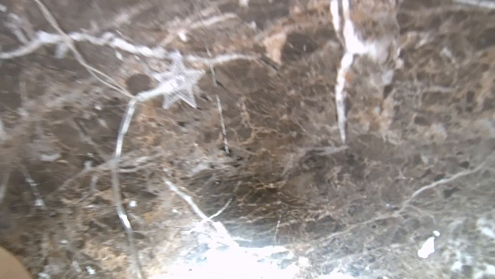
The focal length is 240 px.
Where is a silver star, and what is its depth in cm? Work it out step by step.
Pixel: (177, 81)
Edge pixels: (162, 106), (190, 69)
Size in the image = √((190 − 162)² + (106 − 69)²) = 46 px
Real size ≈ 2.7 cm
Distance = focal length × real size / size in the image = 240 × 2.7 / 46 = 14.1 cm
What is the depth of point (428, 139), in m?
0.12
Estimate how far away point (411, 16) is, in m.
0.12
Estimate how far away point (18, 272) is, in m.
0.17
